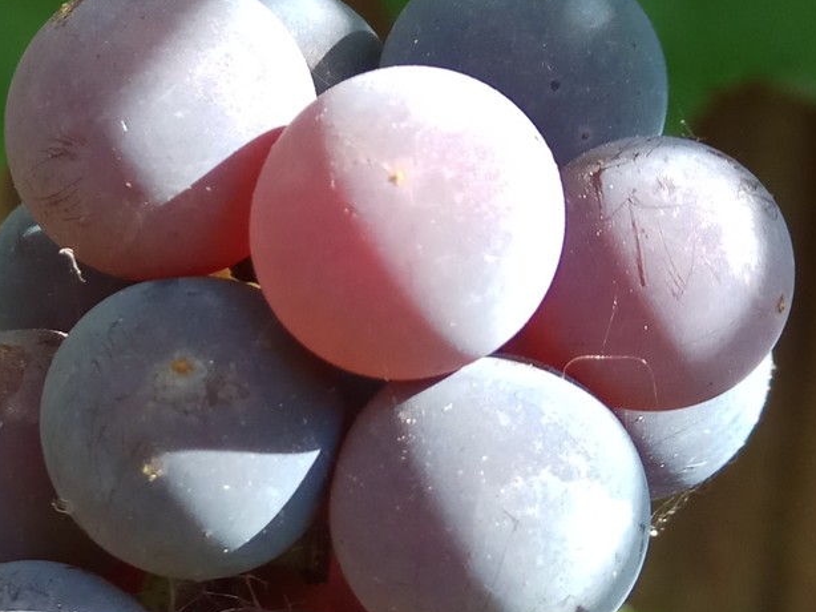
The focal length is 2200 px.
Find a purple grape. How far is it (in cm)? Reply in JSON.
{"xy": [152, 121], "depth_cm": 12.3}
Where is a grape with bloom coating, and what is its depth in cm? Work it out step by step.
Position in the image: (407, 222)
Opposite edges: (282, 322), (529, 127)
Apparent size = sqrt((529 - 282)^2 + (322 - 127)^2) = 315 px
Actual size ≈ 1.7 cm
Distance from the camera = focal length * actual size / apparent size = 2200 * 1.7 / 315 = 11.9 cm
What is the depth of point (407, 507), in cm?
12.4
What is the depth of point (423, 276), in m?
0.118
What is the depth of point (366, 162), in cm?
11.8
